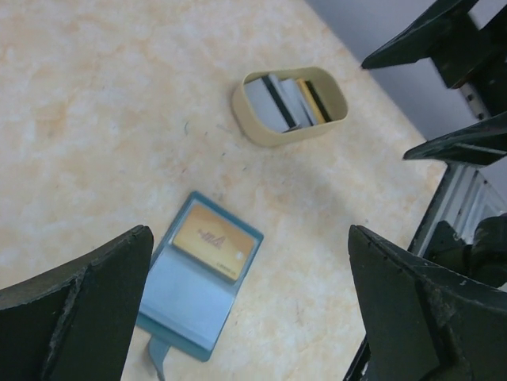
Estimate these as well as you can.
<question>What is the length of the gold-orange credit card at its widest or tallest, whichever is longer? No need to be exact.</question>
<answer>Around 9 centimeters, longest side.</answer>
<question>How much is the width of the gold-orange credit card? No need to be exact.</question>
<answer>6 centimeters or so.</answer>
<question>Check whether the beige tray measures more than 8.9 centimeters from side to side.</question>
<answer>Yep.</answer>
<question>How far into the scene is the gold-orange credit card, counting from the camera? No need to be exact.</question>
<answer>I'd say 39 centimeters.</answer>
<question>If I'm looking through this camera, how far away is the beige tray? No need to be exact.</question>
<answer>The depth is 46 centimeters.</answer>
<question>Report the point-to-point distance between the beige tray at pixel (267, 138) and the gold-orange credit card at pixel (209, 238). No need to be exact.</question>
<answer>My estimate is 16 centimeters.</answer>
